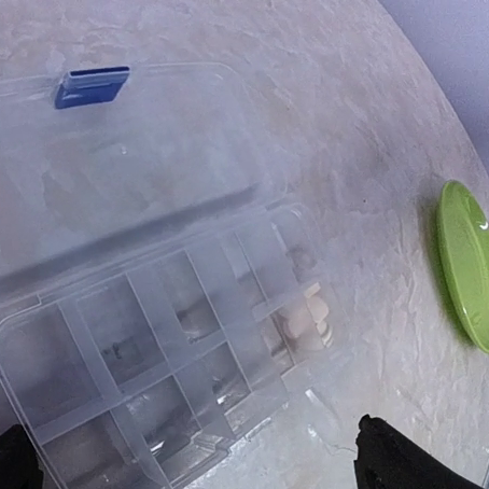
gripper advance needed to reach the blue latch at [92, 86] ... 8.2 centimetres
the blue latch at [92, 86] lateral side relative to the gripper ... Left
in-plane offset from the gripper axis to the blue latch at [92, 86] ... Left by 3.8 centimetres, up by 8.8 centimetres
